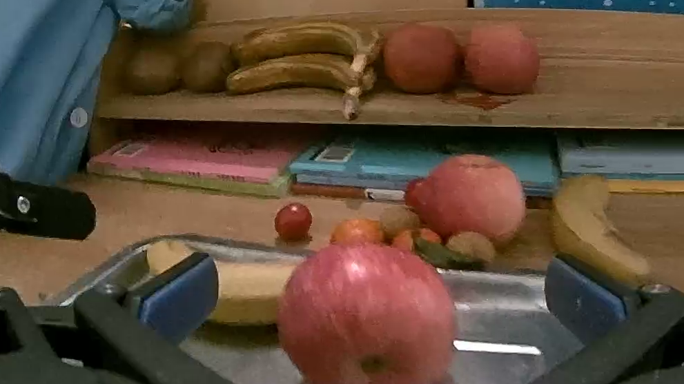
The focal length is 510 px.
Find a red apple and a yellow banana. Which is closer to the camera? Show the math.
Red apple: at (366, 322), depth ≈ 16.4 cm
Yellow banana: at (239, 298), depth ≈ 23.1 cm
Comparison: 16.4 < 23.1
Closer: red apple
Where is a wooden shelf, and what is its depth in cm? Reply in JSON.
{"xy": [618, 98], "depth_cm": 38.9}
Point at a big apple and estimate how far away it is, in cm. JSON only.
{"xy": [473, 198], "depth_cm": 29.1}
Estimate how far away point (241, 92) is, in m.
0.477
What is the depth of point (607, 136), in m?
0.404
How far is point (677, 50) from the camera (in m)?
0.427
